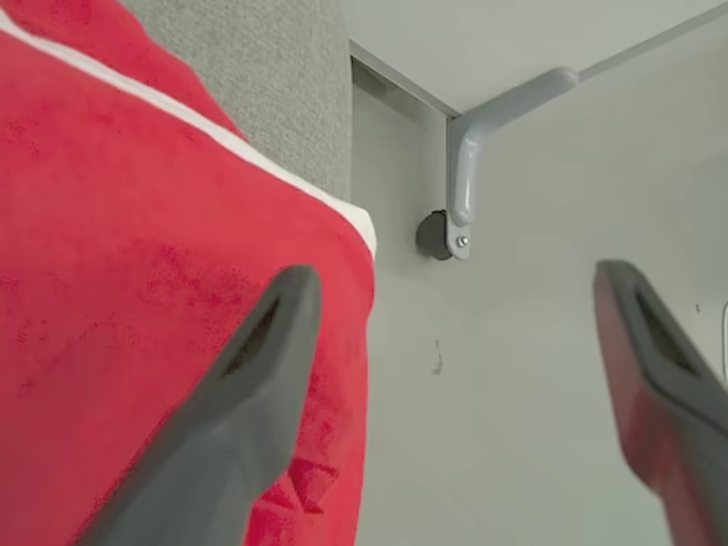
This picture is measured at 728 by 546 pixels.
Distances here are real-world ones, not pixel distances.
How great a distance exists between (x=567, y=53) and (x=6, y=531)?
0.76m

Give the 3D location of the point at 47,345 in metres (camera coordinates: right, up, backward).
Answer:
(-0.070, -0.016, -0.161)

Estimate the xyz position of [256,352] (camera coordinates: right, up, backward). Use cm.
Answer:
(-1.4, -1.1, -9.5)

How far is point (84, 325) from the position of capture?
166mm

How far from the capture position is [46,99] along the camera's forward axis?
0.532 feet

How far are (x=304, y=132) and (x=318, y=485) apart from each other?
5.83 inches

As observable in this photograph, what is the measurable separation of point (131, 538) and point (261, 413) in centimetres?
2.1

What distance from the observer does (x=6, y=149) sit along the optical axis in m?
0.16

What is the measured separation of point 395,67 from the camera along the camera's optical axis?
81.4 cm

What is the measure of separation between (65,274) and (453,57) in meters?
0.71

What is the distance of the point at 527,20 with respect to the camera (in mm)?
731

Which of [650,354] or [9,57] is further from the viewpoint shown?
[9,57]

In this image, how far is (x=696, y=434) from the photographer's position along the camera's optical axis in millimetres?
74

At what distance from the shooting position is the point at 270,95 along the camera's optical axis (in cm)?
28.7

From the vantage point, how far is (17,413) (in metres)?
0.16

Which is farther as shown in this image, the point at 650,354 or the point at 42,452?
the point at 42,452

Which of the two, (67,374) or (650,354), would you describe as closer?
(650,354)

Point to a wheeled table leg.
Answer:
(463,189)
